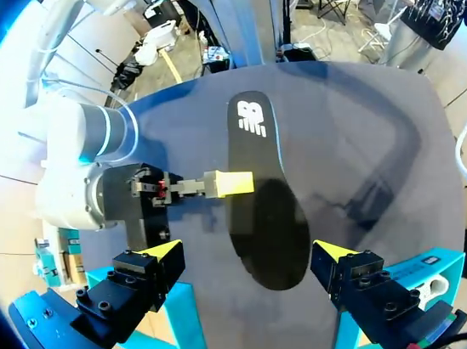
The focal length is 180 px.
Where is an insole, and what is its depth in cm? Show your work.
Location: (265, 218)
Endpoints: (227, 201), (286, 184)
Size in the image = √((286 - 227)² + (201 - 184)²) = 61 px
Actual size ≈ 6.7 cm
Depth = focal length × actual size / size in the image = 180 × 6.7 / 61 = 19.8 cm
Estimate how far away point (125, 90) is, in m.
1.712
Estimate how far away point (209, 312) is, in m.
0.396
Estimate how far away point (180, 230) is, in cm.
45.1
